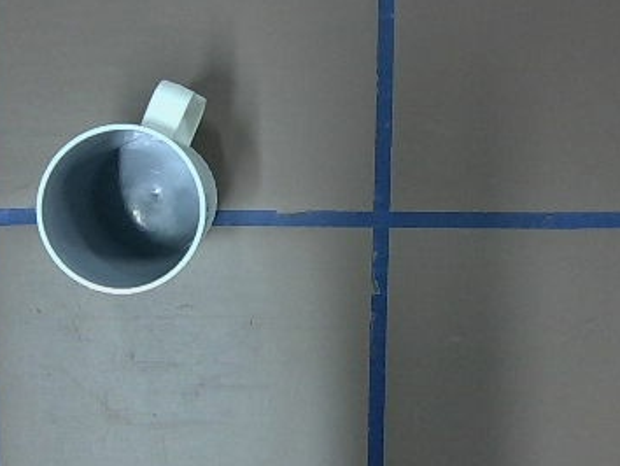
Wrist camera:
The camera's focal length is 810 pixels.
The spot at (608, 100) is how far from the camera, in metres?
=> 0.493 metres.
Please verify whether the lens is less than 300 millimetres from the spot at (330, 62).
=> No.
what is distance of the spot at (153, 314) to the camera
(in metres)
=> 0.501 metres.
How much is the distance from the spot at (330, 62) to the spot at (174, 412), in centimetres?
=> 23.7 centimetres.
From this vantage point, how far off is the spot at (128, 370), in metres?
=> 0.505 metres.
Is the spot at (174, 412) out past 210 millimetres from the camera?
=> Yes.
